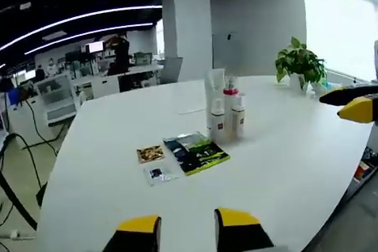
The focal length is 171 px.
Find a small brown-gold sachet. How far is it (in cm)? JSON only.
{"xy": [151, 154], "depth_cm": 41.5}
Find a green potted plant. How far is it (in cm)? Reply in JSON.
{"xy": [299, 63], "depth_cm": 85.6}
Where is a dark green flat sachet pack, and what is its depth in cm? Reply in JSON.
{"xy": [197, 153], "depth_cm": 40.5}
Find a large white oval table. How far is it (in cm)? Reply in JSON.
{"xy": [111, 206], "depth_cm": 26.8}
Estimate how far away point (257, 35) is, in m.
2.53
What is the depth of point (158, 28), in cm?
486.3
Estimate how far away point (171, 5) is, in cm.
245.8
